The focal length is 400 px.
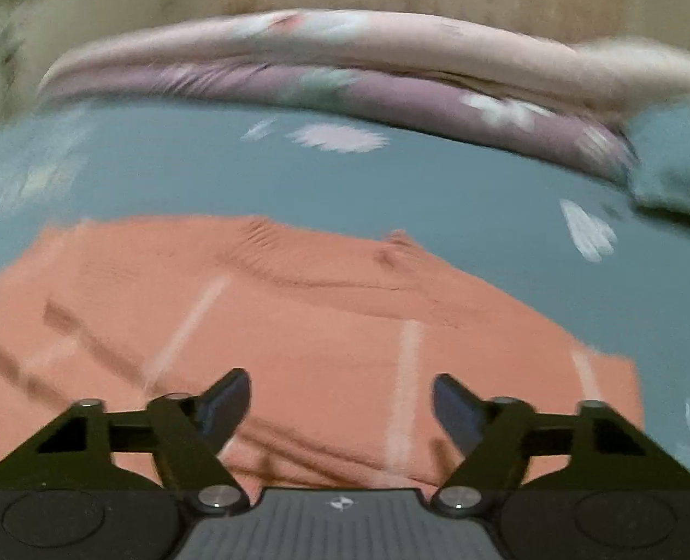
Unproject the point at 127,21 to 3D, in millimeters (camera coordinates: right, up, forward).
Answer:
(-1199, 1442, 1667)

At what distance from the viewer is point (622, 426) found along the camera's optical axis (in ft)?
0.235

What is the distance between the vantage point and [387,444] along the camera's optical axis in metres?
0.172

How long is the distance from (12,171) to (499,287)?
0.709 metres

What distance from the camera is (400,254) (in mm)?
315

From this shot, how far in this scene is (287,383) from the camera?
0.668 feet

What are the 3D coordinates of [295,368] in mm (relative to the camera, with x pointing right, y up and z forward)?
(-27, -48, 213)

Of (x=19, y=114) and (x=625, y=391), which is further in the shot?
(x=19, y=114)

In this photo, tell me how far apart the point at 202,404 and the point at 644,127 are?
775 mm

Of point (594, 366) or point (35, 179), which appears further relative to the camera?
point (35, 179)

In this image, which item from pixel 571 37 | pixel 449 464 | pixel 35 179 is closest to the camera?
pixel 449 464

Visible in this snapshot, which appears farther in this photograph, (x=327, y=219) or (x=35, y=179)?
(x=35, y=179)

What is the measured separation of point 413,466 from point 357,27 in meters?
0.736

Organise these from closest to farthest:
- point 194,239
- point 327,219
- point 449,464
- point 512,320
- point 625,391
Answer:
point 449,464 < point 625,391 < point 512,320 < point 194,239 < point 327,219

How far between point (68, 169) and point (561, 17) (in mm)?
2206

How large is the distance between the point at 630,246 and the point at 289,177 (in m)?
0.420

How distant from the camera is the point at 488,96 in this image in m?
0.646

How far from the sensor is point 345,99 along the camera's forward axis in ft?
2.301

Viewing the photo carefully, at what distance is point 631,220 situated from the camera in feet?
1.539

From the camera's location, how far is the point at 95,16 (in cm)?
144.2

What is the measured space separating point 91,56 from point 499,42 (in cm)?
106.6

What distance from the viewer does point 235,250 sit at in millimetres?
316

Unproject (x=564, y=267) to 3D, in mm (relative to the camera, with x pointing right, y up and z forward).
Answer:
(211, 13, 349)
